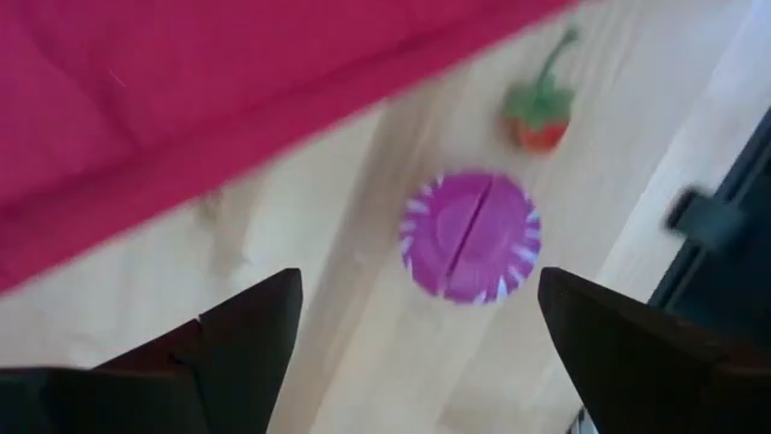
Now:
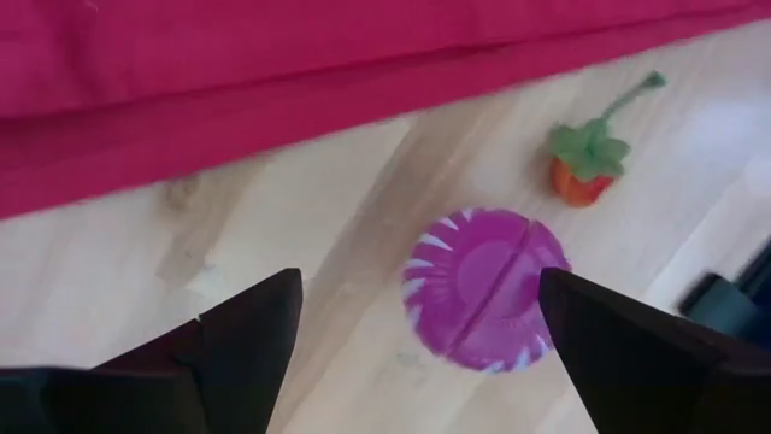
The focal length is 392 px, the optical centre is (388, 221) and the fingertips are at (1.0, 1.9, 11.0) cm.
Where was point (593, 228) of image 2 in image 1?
[564, 168]
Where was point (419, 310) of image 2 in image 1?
[411, 263]
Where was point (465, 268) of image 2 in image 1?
[441, 222]
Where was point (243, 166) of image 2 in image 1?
[256, 173]
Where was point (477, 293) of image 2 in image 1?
[454, 241]
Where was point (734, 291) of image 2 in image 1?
[717, 204]
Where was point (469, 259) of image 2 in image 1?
[443, 215]
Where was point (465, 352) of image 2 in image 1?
[455, 291]
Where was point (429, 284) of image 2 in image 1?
[416, 240]
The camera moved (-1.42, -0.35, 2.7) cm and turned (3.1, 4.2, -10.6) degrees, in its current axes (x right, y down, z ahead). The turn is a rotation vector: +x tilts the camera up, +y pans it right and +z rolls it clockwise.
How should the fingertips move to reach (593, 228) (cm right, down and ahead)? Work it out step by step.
In image 1: (564, 168)
Lens distortion: small
Without the rotation = (564, 168) rotated by (-3.1, -4.2, 10.6) degrees = (535, 220)
Shift in x = 535 - 593 = -58 px
Pixels from centre = 535 - 388 = 147 px
Depth = (focal length * move right - pixels from centre * move ahead) / shift = (392 * (-1.42) - 147 * 2.7) / (-58) = (-556.64 - 396.9) / (-58) = -953.54 / (-58) = 16.4 cm
Right of the camera = (x - centre x) * depth / focal length = (593 - 388) * 16.4 / 392 = 8.6 cm
Down from the camera = (y - centre y) * depth / focal length = (228 - 221) * 16.4 / 392 = 0.3 cm
From the fingertips = (right, down, depth) - fingertips = (8.6, 0.3, 16.4) - (1.0, 1.9, 11.0) = (7.6, -1.6, 5.4) cm
Would the fingertips close on that exact spot? no
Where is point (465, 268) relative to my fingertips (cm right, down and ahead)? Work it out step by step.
In image 1: (441, 222)
Lens distortion: small
Without the rotation = (441, 222) rotated by (-3.1, -4.2, 10.6) degrees = (409, 250)
Shift in x = 409 - 465 = -56 px
Pixels from centre = 409 - 388 = 21 px
Depth = (focal length * move right - pixels from centre * move ahead) / shift = (392 * (-1.42) - 21 * 2.7) / (-56) = (-556.64 - 56.7) / (-56) = -613.34 / (-56) = 11.0 cm
Right of the camera = (x - centre x) * depth / focal length = (465 - 388) * 11.0 / 392 = 2.2 cm
Down from the camera = (y - centre y) * depth / focal length = (268 - 221) * 11.0 / 392 = 1.3 cm
From the fingertips = (right, down, depth) - fingertips = (2.2, 1.3, 11.0) - (1.0, 1.9, 11.0) = (1.2, -0.6, 0.0) cm
Would the fingertips close on that exact spot? yes
